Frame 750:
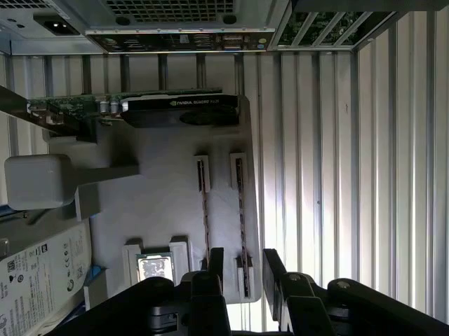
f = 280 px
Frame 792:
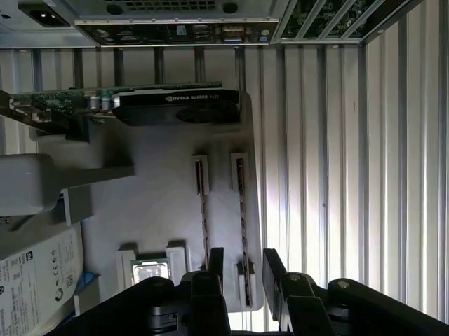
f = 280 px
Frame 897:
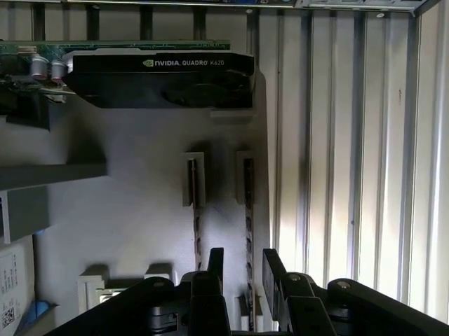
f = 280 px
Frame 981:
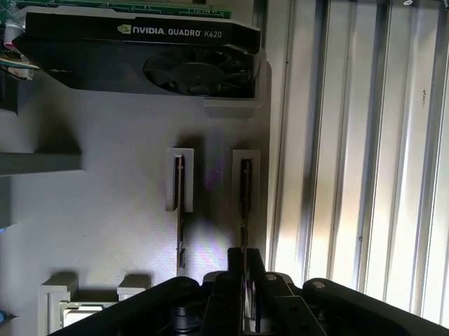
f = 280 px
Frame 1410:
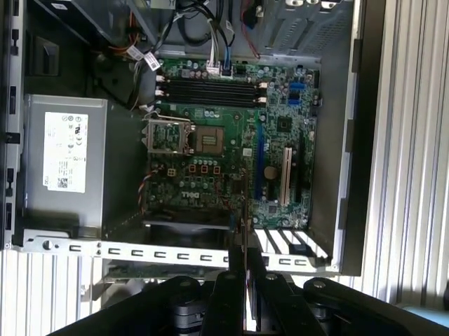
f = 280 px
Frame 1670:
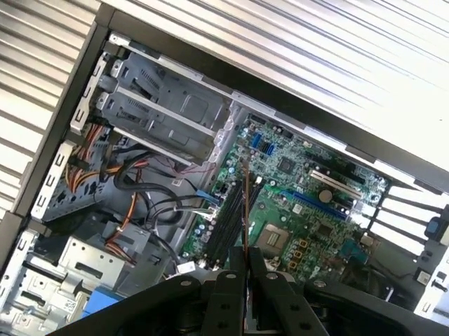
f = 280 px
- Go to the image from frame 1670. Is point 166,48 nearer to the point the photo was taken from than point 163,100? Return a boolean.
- true
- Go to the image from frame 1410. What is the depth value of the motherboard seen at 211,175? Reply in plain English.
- Roughly 42.0 cm.
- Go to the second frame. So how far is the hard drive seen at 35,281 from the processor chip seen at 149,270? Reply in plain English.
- That's roughly 9.0 cm.
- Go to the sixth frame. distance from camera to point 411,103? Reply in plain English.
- 42.8 cm or so.
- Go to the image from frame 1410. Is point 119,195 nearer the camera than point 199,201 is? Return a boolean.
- true
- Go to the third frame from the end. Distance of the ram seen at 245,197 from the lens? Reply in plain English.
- Around 15.8 cm.
